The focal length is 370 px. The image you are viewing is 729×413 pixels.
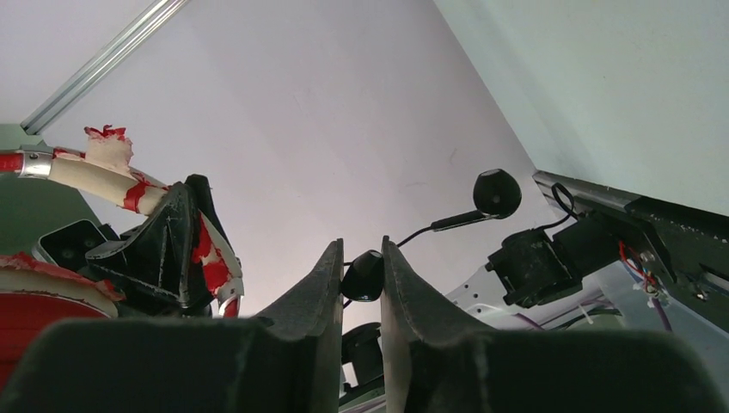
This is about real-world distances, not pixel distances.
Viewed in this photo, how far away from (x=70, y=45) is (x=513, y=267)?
3.093 ft

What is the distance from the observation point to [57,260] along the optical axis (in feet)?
0.955

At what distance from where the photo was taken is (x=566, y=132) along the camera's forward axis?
42.8 centimetres

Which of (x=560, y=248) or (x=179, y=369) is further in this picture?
(x=560, y=248)

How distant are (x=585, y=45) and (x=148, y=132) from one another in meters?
0.888

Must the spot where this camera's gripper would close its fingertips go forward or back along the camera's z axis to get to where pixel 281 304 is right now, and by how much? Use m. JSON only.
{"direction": "back", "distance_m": 0.064}

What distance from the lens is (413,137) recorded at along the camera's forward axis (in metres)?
0.776

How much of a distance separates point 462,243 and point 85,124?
0.922m

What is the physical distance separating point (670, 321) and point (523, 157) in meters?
0.387

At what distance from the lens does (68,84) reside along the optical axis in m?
0.838

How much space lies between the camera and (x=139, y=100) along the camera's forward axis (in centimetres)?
84.6

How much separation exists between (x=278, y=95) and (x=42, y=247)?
58.1 cm

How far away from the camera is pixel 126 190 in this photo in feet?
0.795

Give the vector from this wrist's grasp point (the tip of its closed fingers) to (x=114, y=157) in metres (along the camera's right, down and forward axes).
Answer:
(-0.155, -0.047, 0.078)

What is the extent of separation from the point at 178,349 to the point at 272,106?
2.725 feet

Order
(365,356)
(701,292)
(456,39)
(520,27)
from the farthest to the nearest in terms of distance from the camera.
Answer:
(456,39) → (365,356) → (520,27) → (701,292)

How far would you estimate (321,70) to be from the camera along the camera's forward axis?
780 mm

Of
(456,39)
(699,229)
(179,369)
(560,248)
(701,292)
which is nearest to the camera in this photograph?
(179,369)

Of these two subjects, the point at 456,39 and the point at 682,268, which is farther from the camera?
the point at 456,39

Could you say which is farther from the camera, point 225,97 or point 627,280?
point 225,97

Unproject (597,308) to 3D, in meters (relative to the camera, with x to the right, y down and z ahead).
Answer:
(0.472, 0.209, 0.754)

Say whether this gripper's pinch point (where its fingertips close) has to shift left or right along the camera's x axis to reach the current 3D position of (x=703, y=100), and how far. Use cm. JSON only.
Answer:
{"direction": "right", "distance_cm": 18.7}

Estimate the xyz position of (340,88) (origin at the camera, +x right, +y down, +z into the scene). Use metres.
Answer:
(-0.057, -0.249, 0.780)

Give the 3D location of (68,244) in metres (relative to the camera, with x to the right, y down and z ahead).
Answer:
(-0.247, 0.032, 0.302)

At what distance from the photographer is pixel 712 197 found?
9.66 inches

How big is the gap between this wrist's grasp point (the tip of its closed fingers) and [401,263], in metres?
0.037

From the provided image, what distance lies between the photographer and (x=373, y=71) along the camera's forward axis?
765 millimetres
